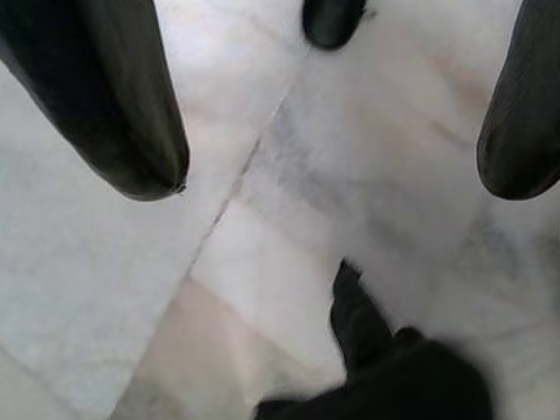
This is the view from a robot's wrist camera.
The estimated depth of the point at (306, 34) from the camera is 0.594 metres.
Seen from the camera, the pale marble floor seen at (64, 331) lies at a depth of 0.652 metres.
Relative to the camera, the point at (530, 240) sits at a depth of 0.616 metres.
